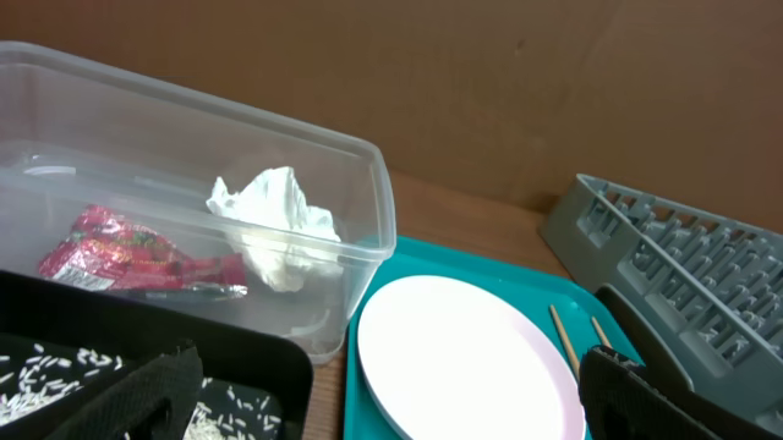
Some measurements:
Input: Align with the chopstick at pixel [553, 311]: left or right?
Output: Right.
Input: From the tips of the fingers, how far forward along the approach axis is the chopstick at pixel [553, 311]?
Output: 279 millimetres.
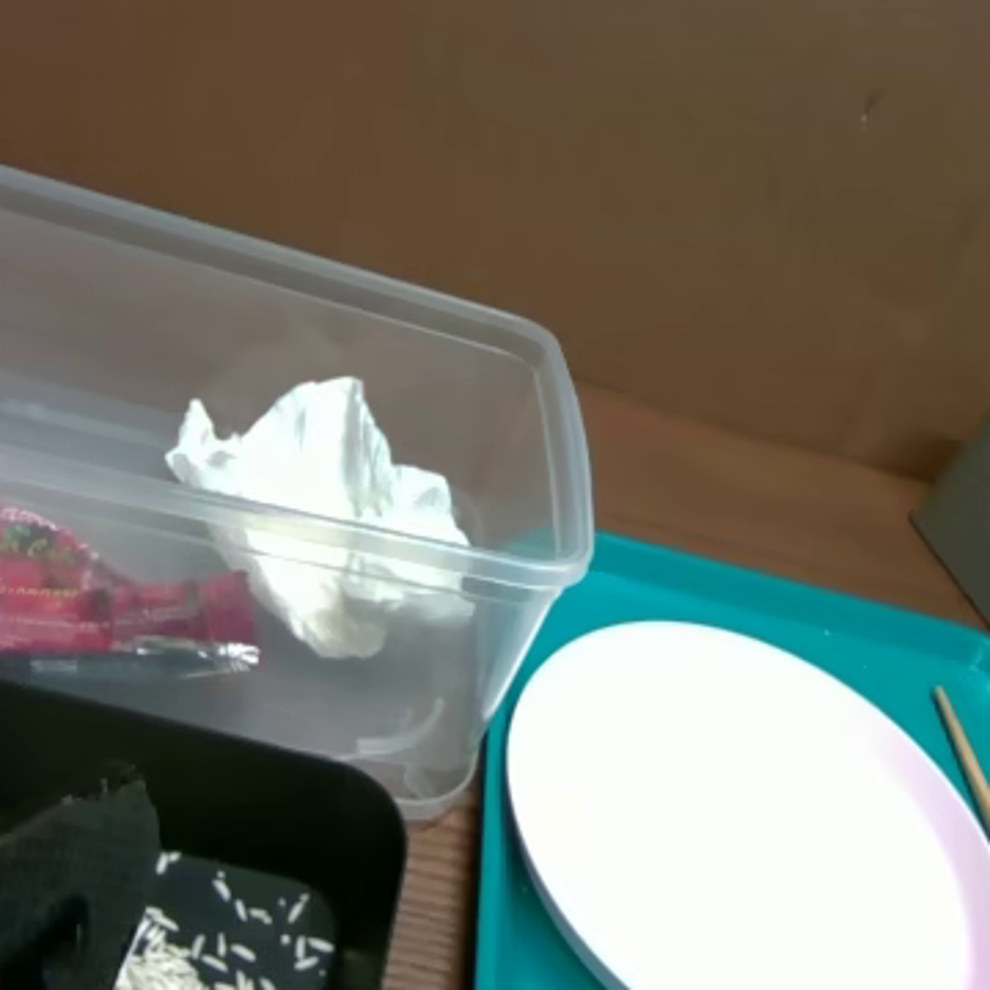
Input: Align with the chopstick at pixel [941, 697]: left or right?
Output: Right.
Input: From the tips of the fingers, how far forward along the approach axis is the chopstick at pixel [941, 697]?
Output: 281 millimetres.
